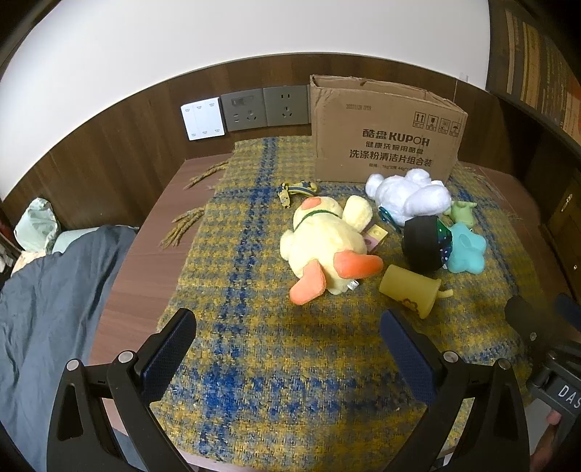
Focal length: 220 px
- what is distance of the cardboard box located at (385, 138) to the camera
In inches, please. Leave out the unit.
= 10.4
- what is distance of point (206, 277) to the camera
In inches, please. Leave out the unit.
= 9.4
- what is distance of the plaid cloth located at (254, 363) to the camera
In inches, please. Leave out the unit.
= 7.0
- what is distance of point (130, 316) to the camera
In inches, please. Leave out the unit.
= 8.7
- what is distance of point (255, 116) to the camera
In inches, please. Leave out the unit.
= 15.5
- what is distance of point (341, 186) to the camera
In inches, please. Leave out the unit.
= 12.8
